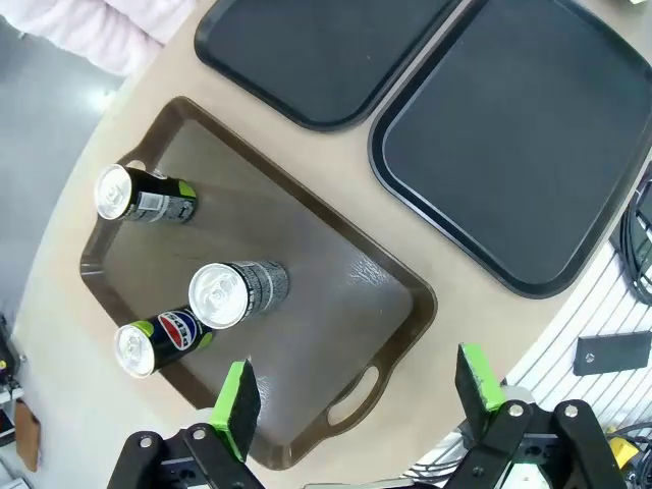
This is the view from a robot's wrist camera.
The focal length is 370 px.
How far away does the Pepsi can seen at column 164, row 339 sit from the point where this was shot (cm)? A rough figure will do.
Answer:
Around 32 cm.
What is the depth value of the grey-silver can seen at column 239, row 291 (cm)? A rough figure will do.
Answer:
27 cm.
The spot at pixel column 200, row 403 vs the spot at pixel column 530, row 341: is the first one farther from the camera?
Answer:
Yes.
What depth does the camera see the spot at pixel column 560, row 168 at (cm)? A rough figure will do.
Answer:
The spot at pixel column 560, row 168 sits about 33 cm away.
